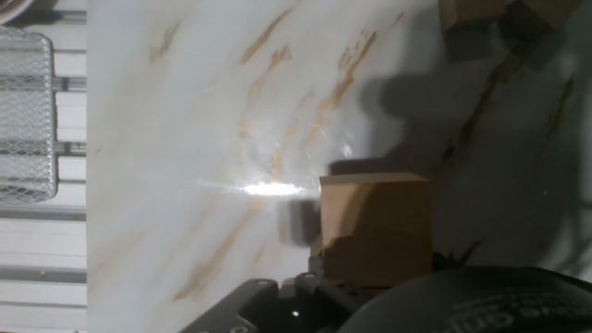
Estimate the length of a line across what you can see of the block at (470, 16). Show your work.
True size ≈ 3.7 cm
Edge pixels: (440, 16), (501, 16)
Apparent size = 501 − 440 = 61 px
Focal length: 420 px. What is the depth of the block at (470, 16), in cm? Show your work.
Depth = focal length × true size / apparent size = 420 × 3.7 / 61 = 25.5 cm
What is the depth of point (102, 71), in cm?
28.8
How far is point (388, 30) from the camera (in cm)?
28.1
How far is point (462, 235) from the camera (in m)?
0.288
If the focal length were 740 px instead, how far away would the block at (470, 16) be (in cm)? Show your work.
Depth = focal length × true size / apparent size = 740 × 3.7 / 61 = 44.9 cm
